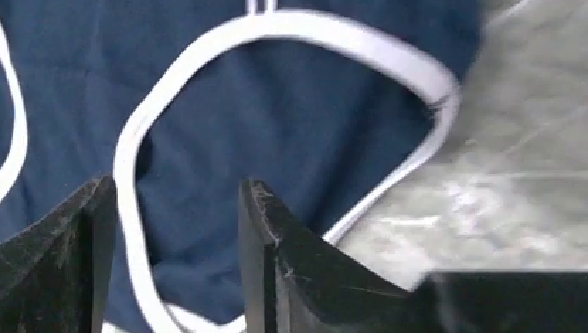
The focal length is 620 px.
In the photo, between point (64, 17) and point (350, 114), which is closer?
point (350, 114)

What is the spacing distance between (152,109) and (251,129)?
4.2 cm

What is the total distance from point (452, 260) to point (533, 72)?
0.065 m

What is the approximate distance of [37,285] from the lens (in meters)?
0.080

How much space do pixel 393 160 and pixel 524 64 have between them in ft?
0.158

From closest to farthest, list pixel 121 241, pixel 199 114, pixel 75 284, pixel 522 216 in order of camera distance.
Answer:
pixel 75 284
pixel 522 216
pixel 199 114
pixel 121 241

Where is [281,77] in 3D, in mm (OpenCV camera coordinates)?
(-5, -31, 210)

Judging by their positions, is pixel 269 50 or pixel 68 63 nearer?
pixel 269 50

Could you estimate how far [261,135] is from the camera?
221 mm

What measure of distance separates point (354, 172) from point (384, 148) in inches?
0.51

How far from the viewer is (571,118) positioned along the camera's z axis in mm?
190

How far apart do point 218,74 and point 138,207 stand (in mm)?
67

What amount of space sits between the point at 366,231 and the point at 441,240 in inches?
0.97

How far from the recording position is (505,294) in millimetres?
37

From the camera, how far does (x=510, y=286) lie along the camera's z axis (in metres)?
0.037

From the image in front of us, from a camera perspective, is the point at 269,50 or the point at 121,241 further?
the point at 121,241

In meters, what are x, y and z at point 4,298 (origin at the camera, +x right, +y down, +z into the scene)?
(-0.036, 0.016, 0.073)

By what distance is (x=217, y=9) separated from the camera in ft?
0.702

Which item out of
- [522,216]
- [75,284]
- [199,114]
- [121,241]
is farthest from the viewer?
[121,241]

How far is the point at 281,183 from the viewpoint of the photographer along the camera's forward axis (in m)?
0.220

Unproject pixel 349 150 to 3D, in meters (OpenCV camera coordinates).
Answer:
(0.017, -0.005, 0.209)

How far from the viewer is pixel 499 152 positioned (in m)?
0.199

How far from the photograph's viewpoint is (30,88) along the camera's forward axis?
0.257m
